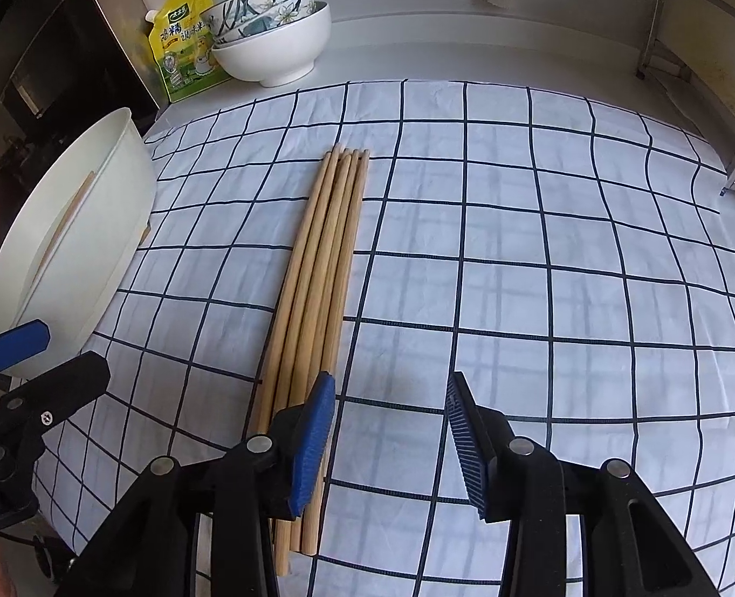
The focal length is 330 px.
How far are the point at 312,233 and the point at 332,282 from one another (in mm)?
35

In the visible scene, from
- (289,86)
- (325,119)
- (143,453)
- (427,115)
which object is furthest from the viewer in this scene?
(289,86)

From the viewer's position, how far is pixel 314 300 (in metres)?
0.163

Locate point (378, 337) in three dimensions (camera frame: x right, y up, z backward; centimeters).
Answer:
(0.5, -1.8, -15.5)

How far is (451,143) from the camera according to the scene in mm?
205

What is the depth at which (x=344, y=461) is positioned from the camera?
132 mm

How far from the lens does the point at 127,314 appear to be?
0.197 m

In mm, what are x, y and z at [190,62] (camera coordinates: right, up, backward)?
(-258, 334, -330)

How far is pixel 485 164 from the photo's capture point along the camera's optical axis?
0.192 m

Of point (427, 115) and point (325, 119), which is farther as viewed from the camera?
point (325, 119)

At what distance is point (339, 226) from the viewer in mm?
184

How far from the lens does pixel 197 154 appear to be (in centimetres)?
26.4

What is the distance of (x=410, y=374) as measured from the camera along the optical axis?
0.145 meters

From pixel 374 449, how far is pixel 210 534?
101 millimetres

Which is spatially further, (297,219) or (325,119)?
(325,119)

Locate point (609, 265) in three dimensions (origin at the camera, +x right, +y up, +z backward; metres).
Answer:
(0.131, 0.019, -0.145)

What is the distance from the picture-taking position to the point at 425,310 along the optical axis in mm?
157

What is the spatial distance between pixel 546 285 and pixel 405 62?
11.18 inches

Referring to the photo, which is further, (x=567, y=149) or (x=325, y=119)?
(x=325, y=119)

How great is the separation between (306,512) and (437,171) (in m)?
0.202

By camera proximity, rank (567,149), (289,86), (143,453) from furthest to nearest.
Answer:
(289,86)
(567,149)
(143,453)

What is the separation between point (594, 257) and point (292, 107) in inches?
10.02

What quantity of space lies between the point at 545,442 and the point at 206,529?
0.170m
